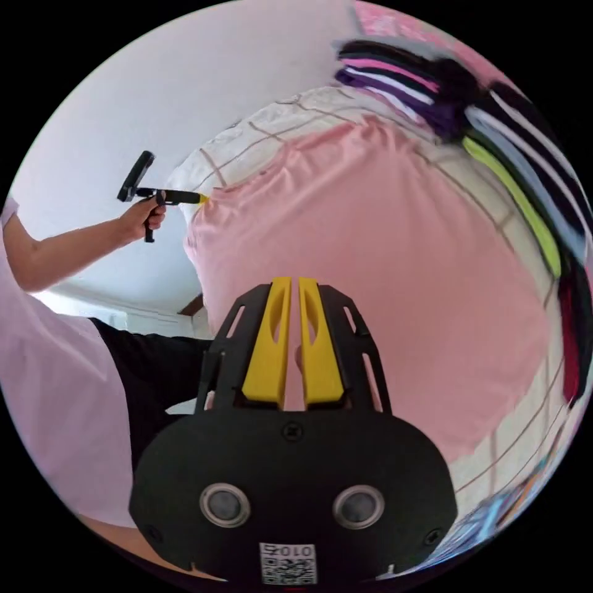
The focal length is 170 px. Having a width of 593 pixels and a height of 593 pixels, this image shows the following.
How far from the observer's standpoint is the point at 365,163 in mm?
240

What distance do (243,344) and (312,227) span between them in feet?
0.732

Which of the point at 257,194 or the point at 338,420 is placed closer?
the point at 338,420

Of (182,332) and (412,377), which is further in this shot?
(182,332)

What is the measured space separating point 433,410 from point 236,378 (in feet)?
0.786

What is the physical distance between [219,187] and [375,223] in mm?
386

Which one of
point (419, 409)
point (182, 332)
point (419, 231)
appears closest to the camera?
point (419, 409)

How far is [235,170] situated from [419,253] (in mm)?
460

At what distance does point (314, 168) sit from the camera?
0.273 metres

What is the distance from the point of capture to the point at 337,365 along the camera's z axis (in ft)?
0.228

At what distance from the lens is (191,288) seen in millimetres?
1081

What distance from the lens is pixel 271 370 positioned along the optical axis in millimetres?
67

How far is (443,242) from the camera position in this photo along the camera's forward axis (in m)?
0.179

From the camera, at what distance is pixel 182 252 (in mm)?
781

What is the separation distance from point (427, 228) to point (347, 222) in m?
0.119

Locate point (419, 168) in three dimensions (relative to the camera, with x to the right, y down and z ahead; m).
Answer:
(0.222, -0.246, 0.207)

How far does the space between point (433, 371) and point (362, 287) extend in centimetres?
14.0

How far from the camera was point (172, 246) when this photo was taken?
2.333 feet

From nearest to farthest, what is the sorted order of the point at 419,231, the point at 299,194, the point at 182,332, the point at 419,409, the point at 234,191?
1. the point at 419,409
2. the point at 419,231
3. the point at 299,194
4. the point at 234,191
5. the point at 182,332

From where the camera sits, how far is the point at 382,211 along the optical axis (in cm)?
21.5

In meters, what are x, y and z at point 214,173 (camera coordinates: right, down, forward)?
(-0.240, -0.376, 0.381)

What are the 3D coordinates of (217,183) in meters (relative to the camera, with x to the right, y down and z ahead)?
(-0.211, -0.320, 0.365)

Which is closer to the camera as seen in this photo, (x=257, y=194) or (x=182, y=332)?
(x=257, y=194)
